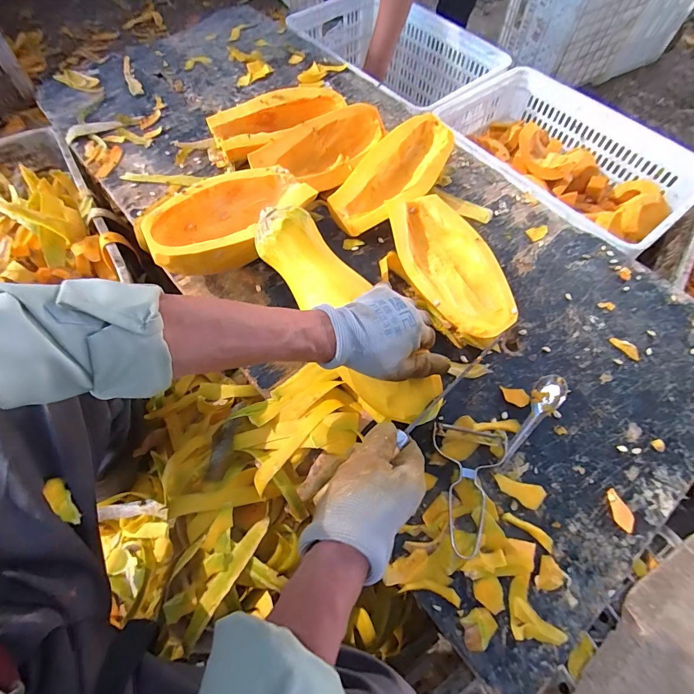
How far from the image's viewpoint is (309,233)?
47.3cm

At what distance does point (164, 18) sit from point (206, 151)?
1.118 meters

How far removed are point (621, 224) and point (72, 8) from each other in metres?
1.923

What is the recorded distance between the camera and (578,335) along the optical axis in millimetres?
562

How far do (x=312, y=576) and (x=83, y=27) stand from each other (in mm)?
1868

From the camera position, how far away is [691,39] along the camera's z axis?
1481 millimetres

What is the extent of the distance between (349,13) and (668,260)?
105.7cm

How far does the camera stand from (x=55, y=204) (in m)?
0.679

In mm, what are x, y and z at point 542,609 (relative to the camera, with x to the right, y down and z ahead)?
(210, 281, 406)

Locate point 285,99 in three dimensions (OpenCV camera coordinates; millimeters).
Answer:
(-114, -457, 700)

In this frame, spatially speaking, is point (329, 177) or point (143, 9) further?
point (143, 9)

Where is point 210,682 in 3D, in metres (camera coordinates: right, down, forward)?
(-0.085, 0.209, 0.236)

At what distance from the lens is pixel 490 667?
0.383 metres

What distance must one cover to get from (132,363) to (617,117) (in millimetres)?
1133

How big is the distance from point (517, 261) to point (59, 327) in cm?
62.0

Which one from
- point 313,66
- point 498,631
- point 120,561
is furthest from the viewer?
point 313,66

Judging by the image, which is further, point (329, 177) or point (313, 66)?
point (313, 66)

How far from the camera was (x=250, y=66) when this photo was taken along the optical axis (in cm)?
84.8

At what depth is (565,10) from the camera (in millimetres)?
1175

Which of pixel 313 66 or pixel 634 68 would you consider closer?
pixel 313 66

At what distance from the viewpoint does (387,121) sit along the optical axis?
794mm

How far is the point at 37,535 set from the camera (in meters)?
0.372

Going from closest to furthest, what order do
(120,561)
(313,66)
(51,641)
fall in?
(51,641) < (120,561) < (313,66)
